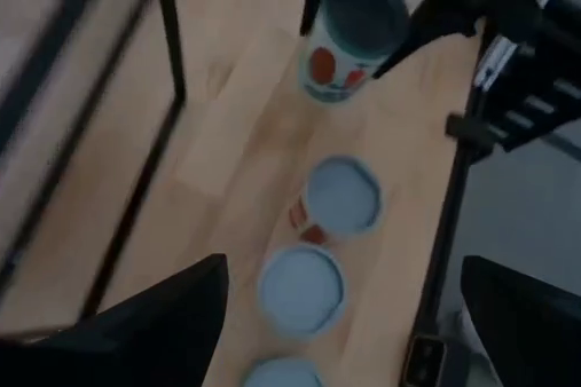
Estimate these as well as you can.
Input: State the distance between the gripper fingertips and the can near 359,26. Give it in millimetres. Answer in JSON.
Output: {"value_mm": 208}
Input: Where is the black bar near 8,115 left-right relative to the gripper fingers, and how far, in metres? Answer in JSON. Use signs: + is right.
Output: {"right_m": -0.111}
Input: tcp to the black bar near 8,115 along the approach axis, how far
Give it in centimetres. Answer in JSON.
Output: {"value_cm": 2.7}
